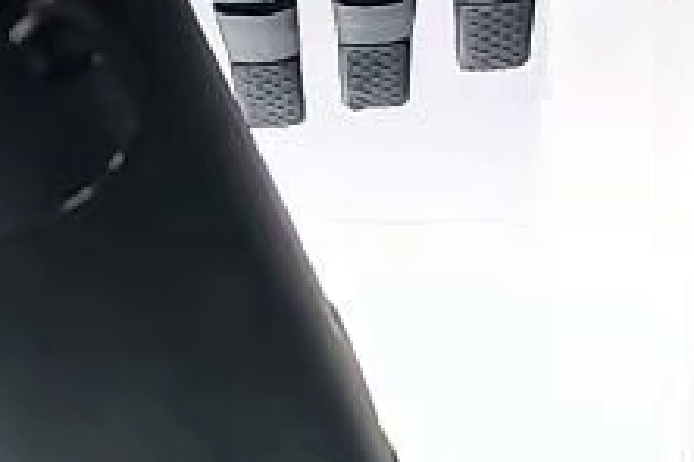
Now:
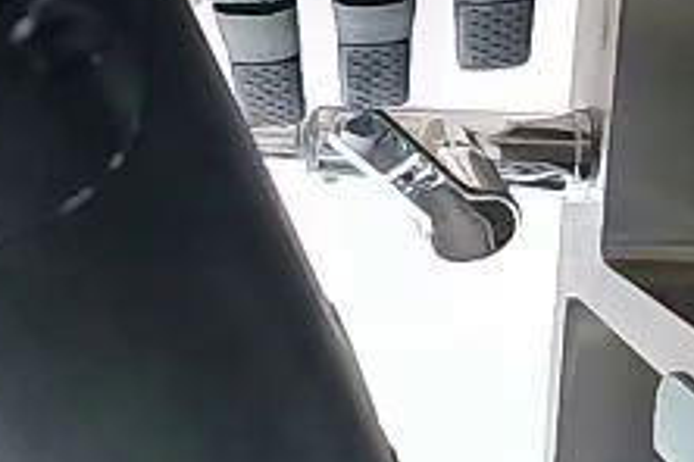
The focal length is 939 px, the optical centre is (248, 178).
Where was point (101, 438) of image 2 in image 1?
on the gripper
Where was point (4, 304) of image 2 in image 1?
on the gripper
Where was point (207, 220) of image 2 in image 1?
on the gripper
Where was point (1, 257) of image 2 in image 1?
on the gripper
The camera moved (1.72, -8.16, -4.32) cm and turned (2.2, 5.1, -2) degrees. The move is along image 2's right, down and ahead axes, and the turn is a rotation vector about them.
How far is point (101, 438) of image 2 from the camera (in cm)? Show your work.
In image 1: it moves with the camera, so can't triangulate
Depth by eye ≈ 6.8 cm
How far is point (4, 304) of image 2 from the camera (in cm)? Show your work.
In image 1: it moves with the camera, so can't triangulate
Depth by eye ≈ 6.2 cm
